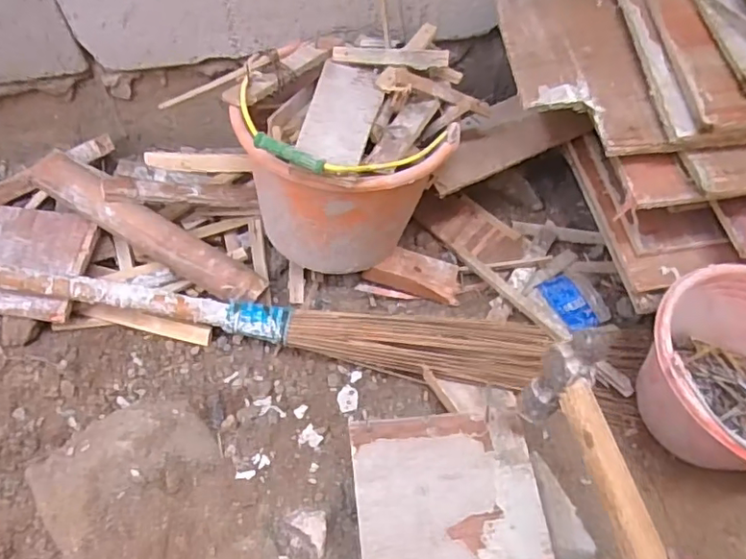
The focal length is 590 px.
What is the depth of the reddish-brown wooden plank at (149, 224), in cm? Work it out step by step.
Opposite edges: (36, 162), (255, 300)
Physical size ≈ 36.3 cm
Size in the image = sqrt((255 - 36)^2 + (300 - 162)^2) = 259 px
Depth = focal length * physical size / size in the image = 590 * 36.3 / 259 = 82.7 cm
